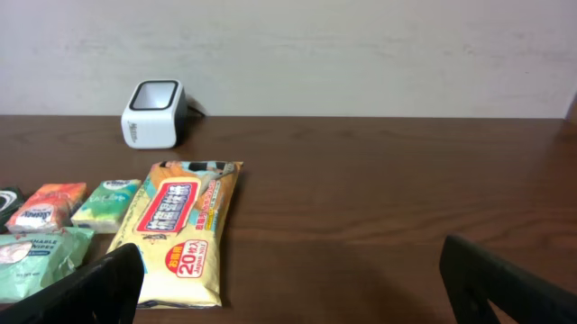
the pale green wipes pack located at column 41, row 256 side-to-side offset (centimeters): 22 to the left
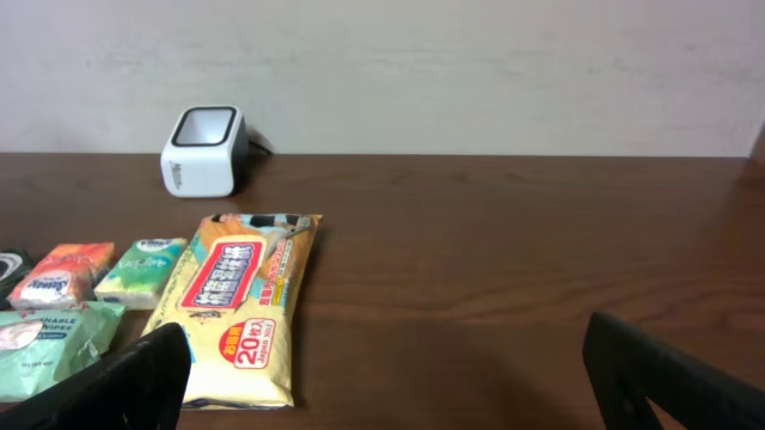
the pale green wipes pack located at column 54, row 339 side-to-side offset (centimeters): 22 to the left
